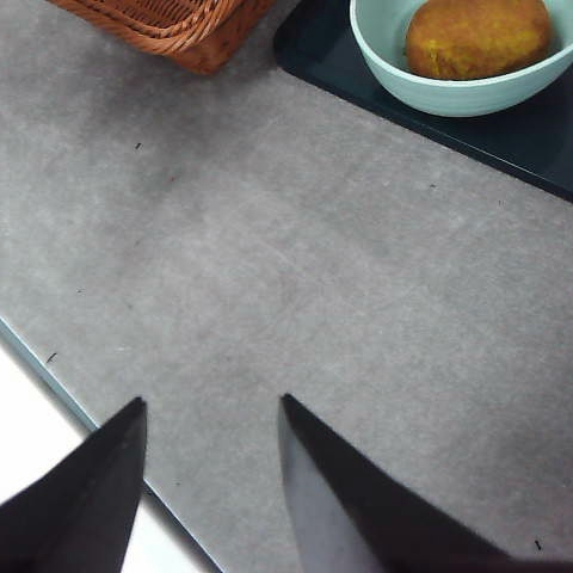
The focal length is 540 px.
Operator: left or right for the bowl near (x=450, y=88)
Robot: right
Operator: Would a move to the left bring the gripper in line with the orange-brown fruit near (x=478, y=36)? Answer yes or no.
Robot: no
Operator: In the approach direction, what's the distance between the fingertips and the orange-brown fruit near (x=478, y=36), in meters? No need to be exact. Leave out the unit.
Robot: 0.19
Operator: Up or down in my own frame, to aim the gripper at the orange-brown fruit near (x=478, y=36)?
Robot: up
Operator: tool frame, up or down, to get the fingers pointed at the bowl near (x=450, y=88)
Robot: up
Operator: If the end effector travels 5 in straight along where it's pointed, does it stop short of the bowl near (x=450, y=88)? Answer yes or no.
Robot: yes
